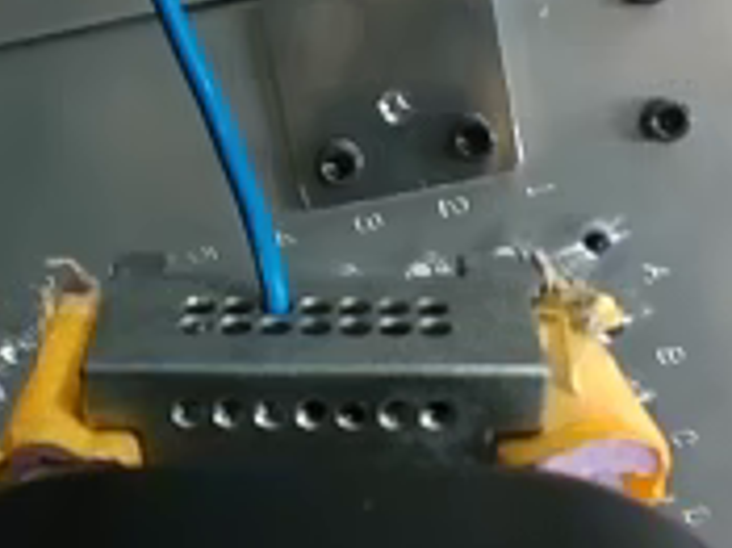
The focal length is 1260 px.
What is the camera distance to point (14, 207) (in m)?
0.30

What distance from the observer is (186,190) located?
0.29 m

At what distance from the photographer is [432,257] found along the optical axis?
29.8 cm

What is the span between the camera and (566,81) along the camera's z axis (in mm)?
295

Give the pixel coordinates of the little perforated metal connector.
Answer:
(307, 328)

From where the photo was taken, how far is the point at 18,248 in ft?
0.98

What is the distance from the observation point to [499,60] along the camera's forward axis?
0.29 meters

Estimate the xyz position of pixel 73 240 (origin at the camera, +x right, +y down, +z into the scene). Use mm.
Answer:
(-70, -8, 299)

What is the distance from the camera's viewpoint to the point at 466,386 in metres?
0.12

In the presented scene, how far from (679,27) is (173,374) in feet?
0.69

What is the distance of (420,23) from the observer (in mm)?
286

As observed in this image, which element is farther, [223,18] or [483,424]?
[223,18]

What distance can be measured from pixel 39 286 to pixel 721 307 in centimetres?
16.5

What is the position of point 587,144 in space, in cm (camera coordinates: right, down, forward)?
(5.2, -3.0, 29.7)

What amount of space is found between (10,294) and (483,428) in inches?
8.22

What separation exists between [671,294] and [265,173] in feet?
0.34

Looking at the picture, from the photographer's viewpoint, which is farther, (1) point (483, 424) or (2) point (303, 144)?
(2) point (303, 144)
